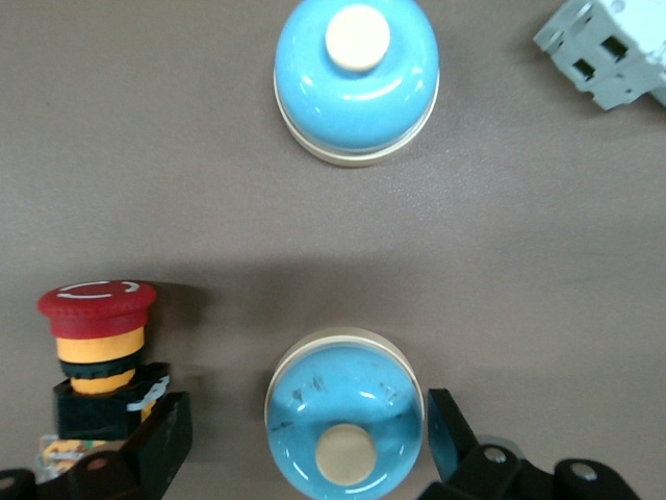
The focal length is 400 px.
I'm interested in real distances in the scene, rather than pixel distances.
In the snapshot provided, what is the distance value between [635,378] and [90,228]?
238 millimetres

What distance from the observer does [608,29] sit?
131 millimetres

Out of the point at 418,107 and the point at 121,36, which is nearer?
the point at 418,107

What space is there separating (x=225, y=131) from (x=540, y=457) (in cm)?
19.1

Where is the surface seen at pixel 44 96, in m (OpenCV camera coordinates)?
(-0.121, -0.064, 0.165)

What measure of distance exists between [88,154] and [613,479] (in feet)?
0.674

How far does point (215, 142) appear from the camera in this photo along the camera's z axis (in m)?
0.166

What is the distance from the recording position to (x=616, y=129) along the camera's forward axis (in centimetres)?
16.3

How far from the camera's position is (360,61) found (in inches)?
4.88

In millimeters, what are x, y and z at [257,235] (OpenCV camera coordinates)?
(-32, -7, 167)

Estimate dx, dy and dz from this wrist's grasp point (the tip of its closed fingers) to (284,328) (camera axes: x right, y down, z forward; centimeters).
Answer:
(-1.0, -2.7, 0.6)

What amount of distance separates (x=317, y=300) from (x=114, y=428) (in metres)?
0.088

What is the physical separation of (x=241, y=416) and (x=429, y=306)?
9.2 cm

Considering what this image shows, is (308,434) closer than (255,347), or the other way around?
(308,434)

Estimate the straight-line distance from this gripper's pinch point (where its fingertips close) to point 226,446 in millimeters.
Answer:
44

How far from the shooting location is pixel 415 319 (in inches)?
6.63

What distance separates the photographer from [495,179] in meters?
0.165

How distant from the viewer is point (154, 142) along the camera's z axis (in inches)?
6.53

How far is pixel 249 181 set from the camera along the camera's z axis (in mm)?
166

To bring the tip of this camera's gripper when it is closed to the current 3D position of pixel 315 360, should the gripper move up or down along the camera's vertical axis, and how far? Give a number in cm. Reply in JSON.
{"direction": "up", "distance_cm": 2.0}

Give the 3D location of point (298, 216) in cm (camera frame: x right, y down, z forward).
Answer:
(-1.5, -1.5, 16.7)

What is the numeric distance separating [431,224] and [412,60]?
0.208 ft

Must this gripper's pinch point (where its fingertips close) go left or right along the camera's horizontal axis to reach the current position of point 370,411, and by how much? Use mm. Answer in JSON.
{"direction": "right", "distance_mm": 23}

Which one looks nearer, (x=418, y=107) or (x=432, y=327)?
(x=418, y=107)

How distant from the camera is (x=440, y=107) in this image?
16.4 cm
